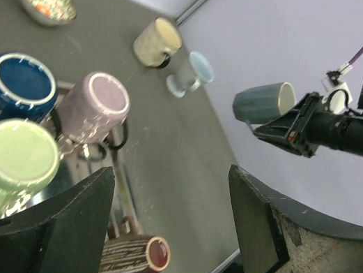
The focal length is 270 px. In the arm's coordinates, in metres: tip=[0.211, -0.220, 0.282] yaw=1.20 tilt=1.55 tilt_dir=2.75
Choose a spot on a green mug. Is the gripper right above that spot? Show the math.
Green mug: at (9, 162)
Going straight down, the gripper lands at: (7, 261)
Offset right in the picture ≈ -0.052 m
Offset up in the picture ≈ 0.067 m
Picture right, in the arm's axes = (cos(yaw), sin(yaw)) = (cos(1.20), sin(1.20)) = (0.362, 0.932)
Picture up, in the arm's axes = (-sin(yaw), cos(yaw)) = (-0.932, 0.362)
Move = offset right × picture right + offset up × picture up = -0.052 × (0.362, 0.932) + 0.067 × (-0.932, 0.362) = (-0.081, -0.024) m
New position = tip + move = (0.211, -0.220) + (-0.081, -0.024) = (0.130, -0.244) m
Length of the move = √((-0.081)² + (-0.024)²) = 0.084 m
Lined up (within 0.02 m)? 0.084 ≥ 0.02, so no
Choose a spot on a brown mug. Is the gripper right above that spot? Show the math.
Brown mug: at (141, 256)
Going straight down, the gripper lands at: (7, 261)
Offset right in the picture ≈ 0.129 m
Offset up in the picture ≈ 0.017 m
Picture right, in the arm's axes = (cos(yaw), sin(yaw)) = (cos(1.20), sin(1.20)) = (0.362, 0.932)
Picture up, in the arm's axes = (-sin(yaw), cos(yaw)) = (-0.932, 0.362)
Move = offset right × picture right + offset up × picture up = 0.129 × (0.362, 0.932) + 0.017 × (-0.932, 0.362) = (0.031, 0.126) m
New position = tip + move = (0.211, -0.220) + (0.031, 0.126) = (0.242, -0.094) m
Length of the move = √(0.031² + 0.126²) = 0.130 m
Lined up (within 0.02 m)? 0.130 ≥ 0.02, so no
